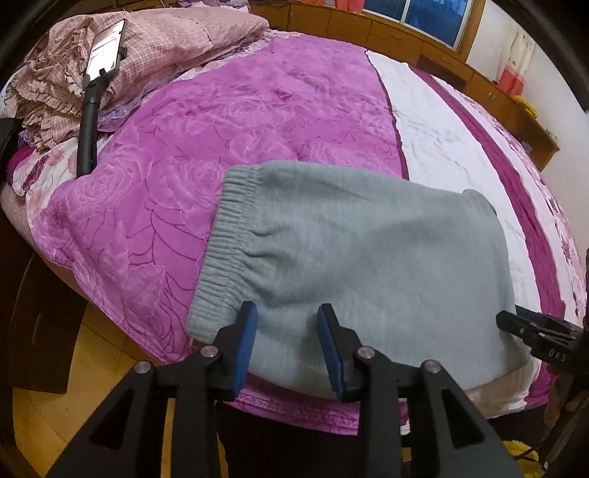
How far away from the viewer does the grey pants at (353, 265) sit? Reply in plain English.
The camera sees the grey pants at (353, 265) at a depth of 0.13 meters.
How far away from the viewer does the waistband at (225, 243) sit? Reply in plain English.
The camera sees the waistband at (225, 243) at a depth of 0.13 meters.
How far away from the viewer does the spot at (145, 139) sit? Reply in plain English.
The camera sees the spot at (145, 139) at a depth of 0.19 meters.
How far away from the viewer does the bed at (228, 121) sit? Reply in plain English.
The camera sees the bed at (228, 121) at a depth of 0.24 meters.
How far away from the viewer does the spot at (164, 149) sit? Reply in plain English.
The camera sees the spot at (164, 149) at a depth of 0.19 meters.
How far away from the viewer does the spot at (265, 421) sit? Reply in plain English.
The camera sees the spot at (265, 421) at a depth of 0.11 meters.
